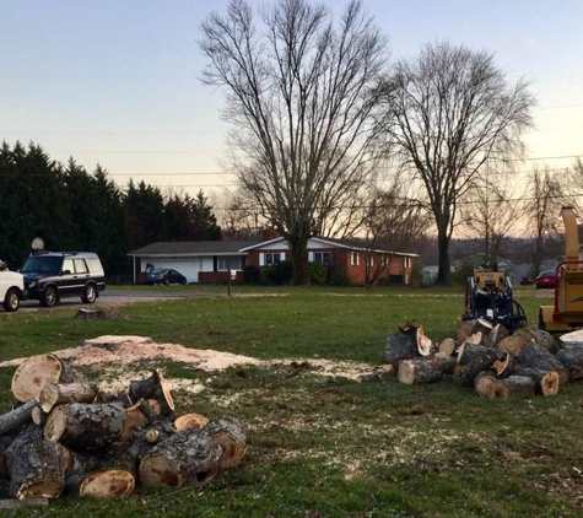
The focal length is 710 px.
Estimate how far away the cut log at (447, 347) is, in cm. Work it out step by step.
Opposite edges: (447, 337), (447, 356)
Actual size ≈ 28.2 cm
Size in pixels = 356 - 337 = 19 px
Distance from the camera = focal length × actual size / size in pixels = 710 × 28.2 / 19 = 1053.8 cm
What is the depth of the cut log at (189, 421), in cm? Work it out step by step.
Opposite edges: (173, 423), (208, 419)
Actual size ≈ 32.5 cm
Size in pixels = √((208 - 173)² + (423 - 419)²) = 35 px
Distance from the camera = focal length × actual size / size in pixels = 710 × 32.5 / 35 = 659.3 cm
